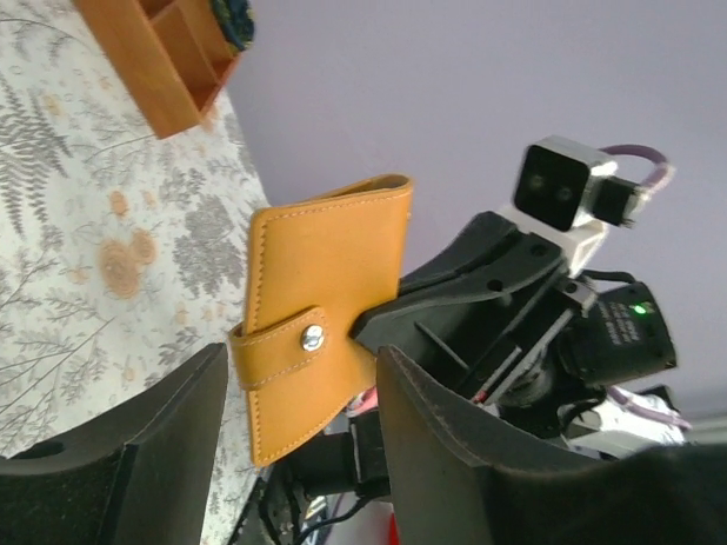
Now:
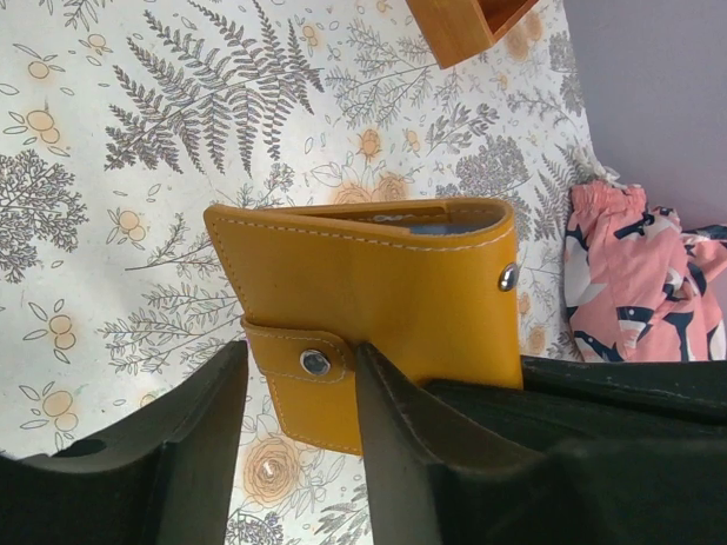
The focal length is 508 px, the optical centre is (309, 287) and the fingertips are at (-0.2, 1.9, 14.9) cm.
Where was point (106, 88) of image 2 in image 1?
out of view
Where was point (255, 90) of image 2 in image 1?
[12, 154]
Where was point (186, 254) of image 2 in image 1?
out of view
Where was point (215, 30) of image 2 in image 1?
out of view
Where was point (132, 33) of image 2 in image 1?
out of view
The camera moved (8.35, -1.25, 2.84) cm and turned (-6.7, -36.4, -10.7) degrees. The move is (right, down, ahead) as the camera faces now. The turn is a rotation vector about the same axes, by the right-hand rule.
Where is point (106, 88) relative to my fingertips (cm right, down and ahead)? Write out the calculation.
Match in image 1: out of view, so can't triangulate
Estimated depth ≈ 25.4 cm
Right of the camera ≈ -10.3 cm
Down from the camera ≈ -10.1 cm
From the fingertips = (right, down, depth) - fingertips = (-10.3, -10.1, 25.4) - (-0.2, 1.9, 14.9) = (-10.1, -12.0, 10.5) cm
Would the fingertips close on that exact spot? no
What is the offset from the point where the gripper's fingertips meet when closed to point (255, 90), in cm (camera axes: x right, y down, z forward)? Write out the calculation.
Match in image 1: (12, 154)
Lens distortion: small
With the camera's turn undone = (12, 154) rotated by (6.7, 36.4, 10.7) degrees = (390, 88)
Disparity in x = 390 - 255 = 135 px
Pixels from centre = 390 - 309 = 81 px
Depth = (focal length × move right - pixels from centre × move ahead) / disparity = (508 × 8.35 - 81 × 2.84) / 135 = (4241.8 - 230.04) / 135 = 4011.76 / 135 = 29.7 cm
Right of the camera = (x - centre x) × depth / focal length = (255 - 309) × 29.7 / 508 = -3.2 cm
Down from the camera = (y - centre y) × depth / focal length = (90 - 287) × 29.7 / 508 = -11.5 cm
From the fingertips = (right, down, depth) - fingertips = (-3.2, -11.5, 29.7) - (-0.2, 1.9, 14.9) = (-3.0, -13.4, 14.8) cm
Would the fingertips close on that exact spot? no
